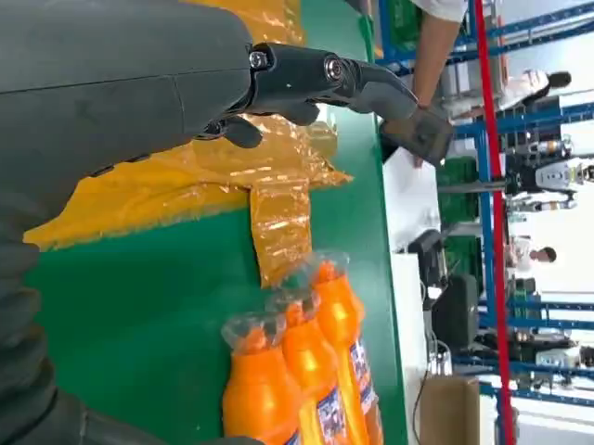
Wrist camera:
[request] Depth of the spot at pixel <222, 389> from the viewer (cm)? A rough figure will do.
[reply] 39 centimeters.
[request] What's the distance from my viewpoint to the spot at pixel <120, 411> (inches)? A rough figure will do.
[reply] 12 inches.
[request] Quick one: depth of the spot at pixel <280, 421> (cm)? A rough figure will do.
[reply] 35 centimeters.
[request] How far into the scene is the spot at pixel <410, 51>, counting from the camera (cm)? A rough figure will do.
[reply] 214 centimeters.
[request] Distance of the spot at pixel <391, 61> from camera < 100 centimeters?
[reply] No.
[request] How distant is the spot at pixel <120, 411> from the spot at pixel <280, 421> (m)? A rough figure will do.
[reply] 0.13 meters.
